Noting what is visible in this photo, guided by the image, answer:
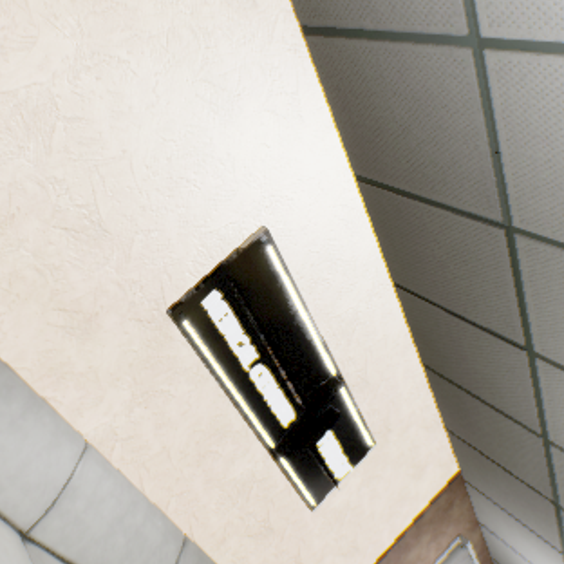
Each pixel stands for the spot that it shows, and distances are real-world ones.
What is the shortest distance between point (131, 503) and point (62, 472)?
2.00ft

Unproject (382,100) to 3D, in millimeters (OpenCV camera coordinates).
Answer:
(466, -909, 2930)

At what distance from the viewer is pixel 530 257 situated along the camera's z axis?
10.0 ft

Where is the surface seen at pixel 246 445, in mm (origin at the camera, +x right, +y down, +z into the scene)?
(-281, 1090, 4078)

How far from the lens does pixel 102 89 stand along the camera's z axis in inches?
94.6

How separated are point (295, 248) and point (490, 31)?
1699 mm

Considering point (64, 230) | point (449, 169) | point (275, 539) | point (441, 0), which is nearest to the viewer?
point (441, 0)

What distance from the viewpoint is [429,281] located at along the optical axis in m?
3.94

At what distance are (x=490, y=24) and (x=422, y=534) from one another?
17.9 feet

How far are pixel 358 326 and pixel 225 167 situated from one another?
180 centimetres

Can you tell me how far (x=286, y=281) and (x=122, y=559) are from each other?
184 cm

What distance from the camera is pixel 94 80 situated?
236cm

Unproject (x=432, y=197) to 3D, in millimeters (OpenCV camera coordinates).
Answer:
(757, -464, 3244)

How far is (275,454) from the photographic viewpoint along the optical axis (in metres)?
4.24

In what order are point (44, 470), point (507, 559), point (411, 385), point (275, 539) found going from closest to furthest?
point (44, 470)
point (275, 539)
point (411, 385)
point (507, 559)

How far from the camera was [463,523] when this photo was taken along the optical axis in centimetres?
698

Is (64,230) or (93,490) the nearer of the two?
(64,230)

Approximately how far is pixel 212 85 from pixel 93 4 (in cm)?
72

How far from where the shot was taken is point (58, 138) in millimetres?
2362

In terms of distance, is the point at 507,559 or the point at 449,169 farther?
the point at 507,559

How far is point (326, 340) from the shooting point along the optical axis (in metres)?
4.18

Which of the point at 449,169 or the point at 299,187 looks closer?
the point at 449,169

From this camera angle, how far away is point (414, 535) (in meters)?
6.27
